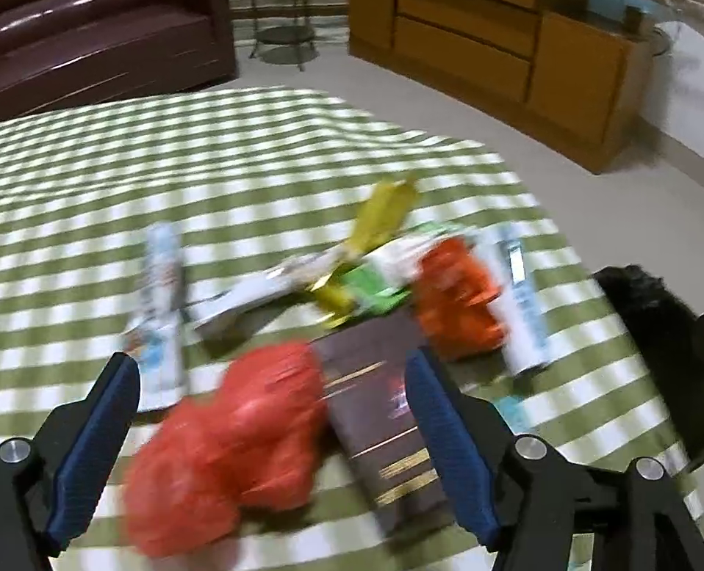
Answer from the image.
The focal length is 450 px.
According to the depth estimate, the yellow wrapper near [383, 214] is 0.22m from the camera.
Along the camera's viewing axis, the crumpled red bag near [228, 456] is 0.12m out.
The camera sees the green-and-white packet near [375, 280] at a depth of 0.19m.
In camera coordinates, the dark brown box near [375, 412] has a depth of 0.15m.
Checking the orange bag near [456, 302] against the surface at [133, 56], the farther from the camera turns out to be the surface at [133, 56].
